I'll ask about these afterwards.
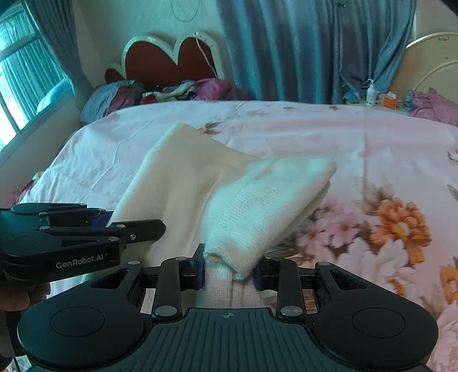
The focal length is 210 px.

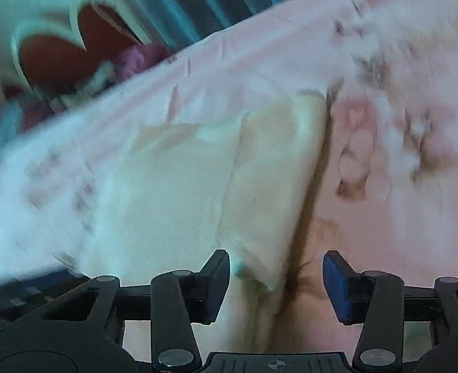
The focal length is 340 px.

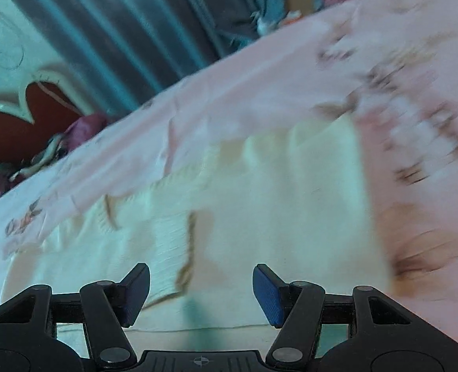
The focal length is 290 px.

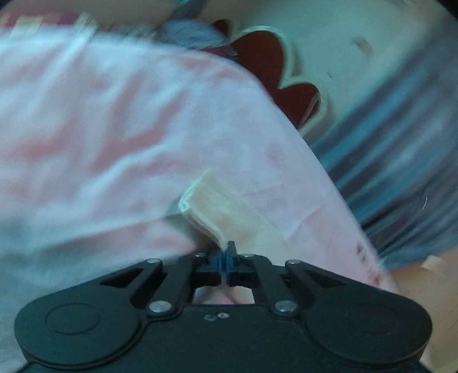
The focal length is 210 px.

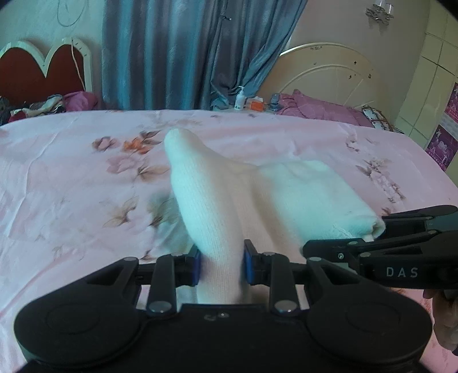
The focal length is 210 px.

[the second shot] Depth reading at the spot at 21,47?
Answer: 71.9 in
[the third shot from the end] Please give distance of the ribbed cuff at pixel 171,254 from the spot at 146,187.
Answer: 4.4 in
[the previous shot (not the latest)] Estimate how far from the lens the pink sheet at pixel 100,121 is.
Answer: 5.2 in
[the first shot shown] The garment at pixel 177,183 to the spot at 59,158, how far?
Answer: 24.7 in
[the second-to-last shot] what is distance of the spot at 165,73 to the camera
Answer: 8.5 in
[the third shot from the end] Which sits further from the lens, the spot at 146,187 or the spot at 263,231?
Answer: the spot at 146,187
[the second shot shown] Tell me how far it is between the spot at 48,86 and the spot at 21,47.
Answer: 13.5 in
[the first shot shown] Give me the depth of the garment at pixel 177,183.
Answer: 7.0 in
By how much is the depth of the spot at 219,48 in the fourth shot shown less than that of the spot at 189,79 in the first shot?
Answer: 12.9 in
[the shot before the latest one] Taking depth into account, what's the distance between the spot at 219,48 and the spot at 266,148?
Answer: 53.2 in
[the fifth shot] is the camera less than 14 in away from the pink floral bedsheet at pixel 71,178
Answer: yep
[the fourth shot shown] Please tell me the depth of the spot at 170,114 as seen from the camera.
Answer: 7.3 in
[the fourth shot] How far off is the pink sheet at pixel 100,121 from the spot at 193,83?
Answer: 6.0 in
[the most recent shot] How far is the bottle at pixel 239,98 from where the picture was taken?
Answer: 54.0 in
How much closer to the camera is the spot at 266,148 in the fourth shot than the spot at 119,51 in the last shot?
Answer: 29.8 in
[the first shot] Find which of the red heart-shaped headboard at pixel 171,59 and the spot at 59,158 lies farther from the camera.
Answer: the red heart-shaped headboard at pixel 171,59
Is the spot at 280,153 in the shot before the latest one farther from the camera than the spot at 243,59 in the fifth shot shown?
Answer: nope
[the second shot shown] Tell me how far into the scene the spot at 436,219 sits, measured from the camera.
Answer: 6.1 in
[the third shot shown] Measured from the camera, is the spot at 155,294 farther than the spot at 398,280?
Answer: yep
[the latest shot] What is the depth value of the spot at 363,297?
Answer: 2.2 in
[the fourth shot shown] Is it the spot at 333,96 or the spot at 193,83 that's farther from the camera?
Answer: the spot at 333,96
